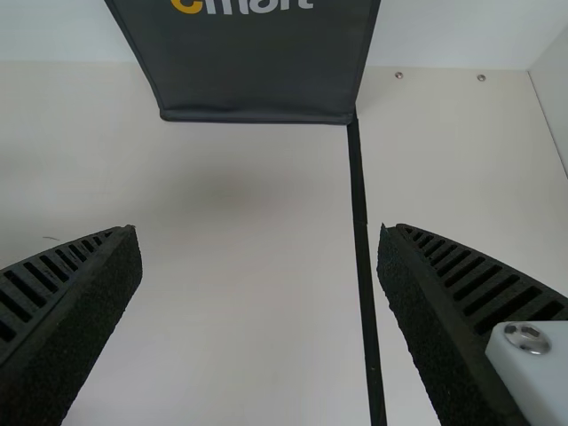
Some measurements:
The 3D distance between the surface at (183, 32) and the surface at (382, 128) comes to 31.2cm.
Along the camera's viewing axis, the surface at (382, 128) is 53.8cm out.
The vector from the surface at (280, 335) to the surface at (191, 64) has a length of 35.8cm.
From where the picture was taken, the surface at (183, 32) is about 40.7cm away.
